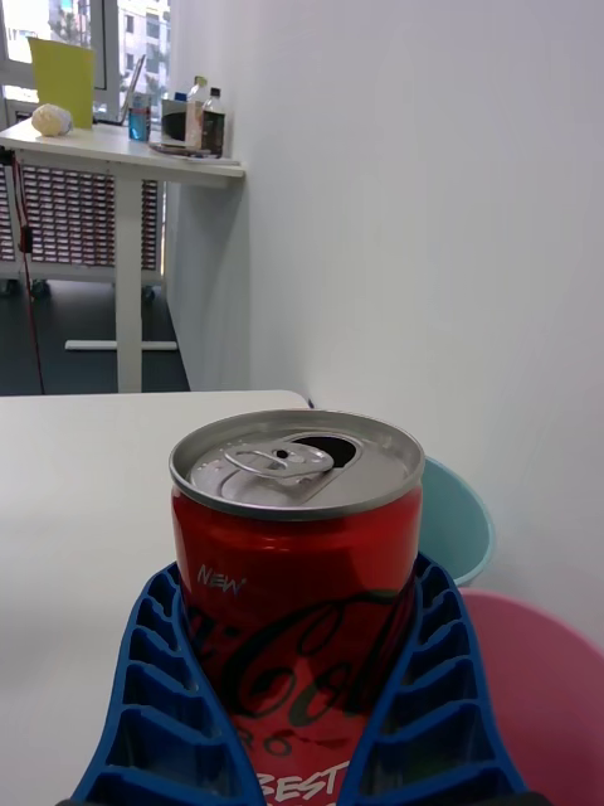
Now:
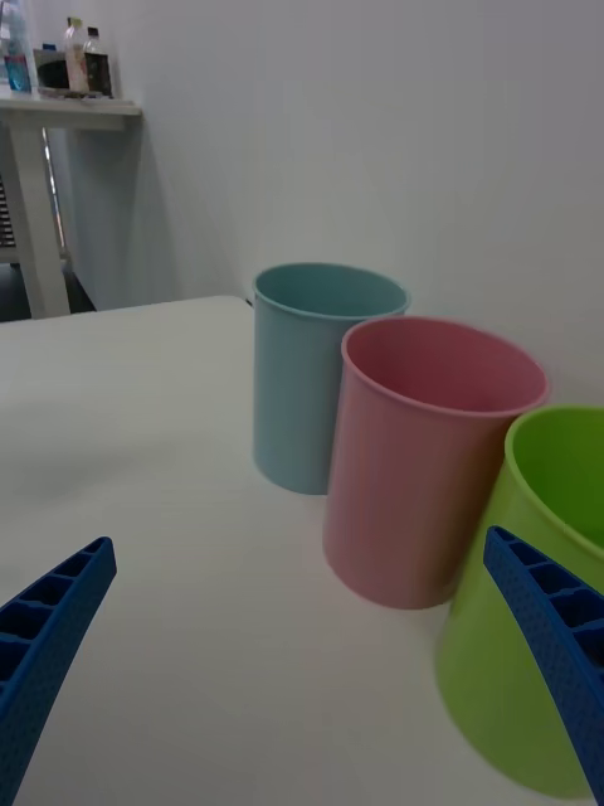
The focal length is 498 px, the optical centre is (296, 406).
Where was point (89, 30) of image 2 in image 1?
[212, 90]
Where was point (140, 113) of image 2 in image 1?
[243, 176]
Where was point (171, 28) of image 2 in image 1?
[285, 102]
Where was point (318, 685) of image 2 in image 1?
out of view
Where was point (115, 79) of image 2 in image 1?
[228, 137]
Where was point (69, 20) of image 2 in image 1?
[196, 79]
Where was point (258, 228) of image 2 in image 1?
[335, 331]
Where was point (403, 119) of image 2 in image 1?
[526, 273]
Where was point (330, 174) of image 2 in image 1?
[423, 304]
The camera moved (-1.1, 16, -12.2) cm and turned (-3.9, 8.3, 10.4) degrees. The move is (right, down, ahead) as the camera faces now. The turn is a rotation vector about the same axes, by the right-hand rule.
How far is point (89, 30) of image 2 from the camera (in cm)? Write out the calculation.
In image 1: (212, 90)
Lens distortion: too large to triangulate
Estimated depth ≈ 142.5 cm
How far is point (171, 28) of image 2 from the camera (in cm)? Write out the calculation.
In image 1: (285, 102)
Lens distortion: too large to triangulate
Estimated depth ≈ 107.7 cm
